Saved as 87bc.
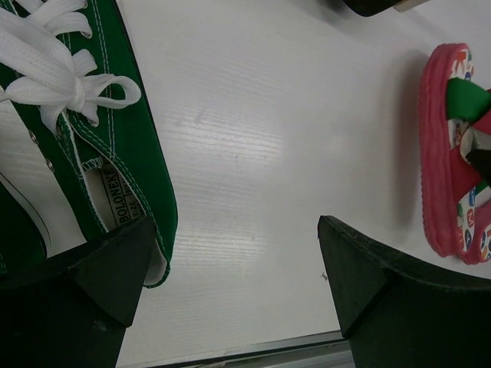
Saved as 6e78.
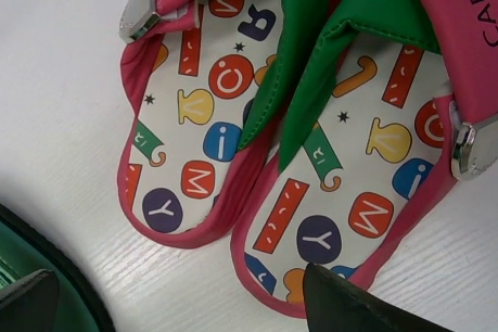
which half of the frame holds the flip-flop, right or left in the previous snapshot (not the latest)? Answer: right
